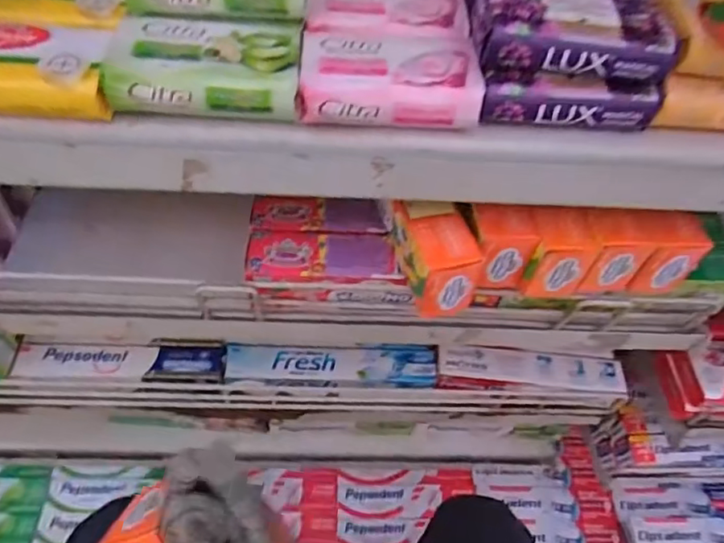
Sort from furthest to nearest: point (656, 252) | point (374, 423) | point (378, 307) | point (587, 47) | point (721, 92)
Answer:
point (374, 423), point (378, 307), point (656, 252), point (721, 92), point (587, 47)

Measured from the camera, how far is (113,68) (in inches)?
9.14

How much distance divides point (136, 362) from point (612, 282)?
0.368 meters

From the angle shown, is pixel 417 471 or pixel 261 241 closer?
pixel 261 241

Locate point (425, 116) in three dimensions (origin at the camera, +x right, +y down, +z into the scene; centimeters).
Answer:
(2.8, -7.0, 24.8)

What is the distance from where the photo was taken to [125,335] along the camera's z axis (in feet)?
1.579

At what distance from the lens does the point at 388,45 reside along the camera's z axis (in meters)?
0.255

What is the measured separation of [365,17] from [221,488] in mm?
231

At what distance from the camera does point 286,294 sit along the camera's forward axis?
352 mm

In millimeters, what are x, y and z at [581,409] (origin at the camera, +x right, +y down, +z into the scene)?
(200, 125, 516)

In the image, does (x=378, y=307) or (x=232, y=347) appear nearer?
(x=378, y=307)

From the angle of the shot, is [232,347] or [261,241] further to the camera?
[232,347]

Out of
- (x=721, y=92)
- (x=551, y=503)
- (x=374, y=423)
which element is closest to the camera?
(x=721, y=92)

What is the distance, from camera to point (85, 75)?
0.772ft

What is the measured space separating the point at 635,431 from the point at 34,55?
2.012 feet

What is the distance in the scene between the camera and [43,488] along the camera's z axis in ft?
2.581

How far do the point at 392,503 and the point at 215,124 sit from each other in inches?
27.87

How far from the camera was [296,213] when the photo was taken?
0.365 meters

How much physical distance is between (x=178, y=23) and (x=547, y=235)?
0.217 meters

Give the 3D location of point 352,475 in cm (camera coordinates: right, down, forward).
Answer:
(-1.4, 30.2, 84.1)

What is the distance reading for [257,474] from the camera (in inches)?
33.24

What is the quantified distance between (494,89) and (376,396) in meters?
0.325

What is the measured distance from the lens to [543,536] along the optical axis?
813 mm
